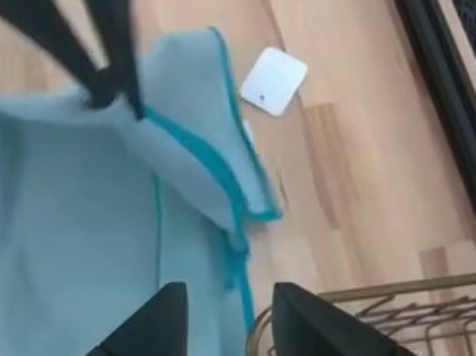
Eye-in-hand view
Vertical direction in the photo, the white card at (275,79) to the cloth at (124,196): down.
Relative to the white card, the cloth at (124,196) is on the left in the image.
